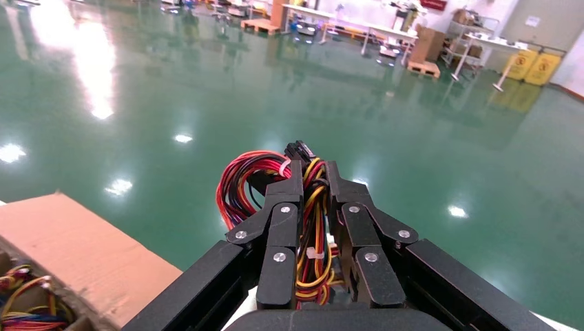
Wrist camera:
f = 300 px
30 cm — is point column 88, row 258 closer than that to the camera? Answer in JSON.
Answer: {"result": false}
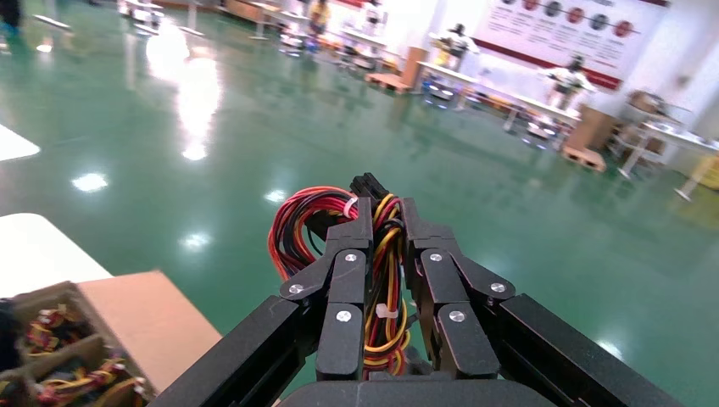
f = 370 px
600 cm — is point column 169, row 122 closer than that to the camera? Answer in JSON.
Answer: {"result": true}
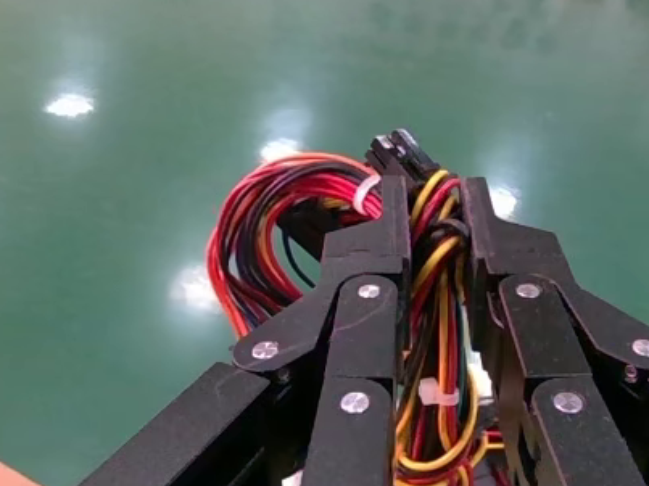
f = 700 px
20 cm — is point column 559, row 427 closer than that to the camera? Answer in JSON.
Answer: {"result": true}
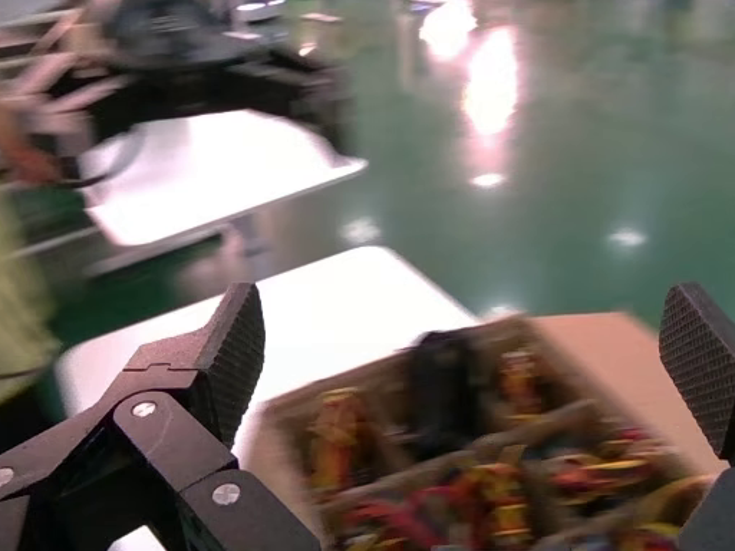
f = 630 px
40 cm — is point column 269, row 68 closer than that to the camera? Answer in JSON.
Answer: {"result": true}
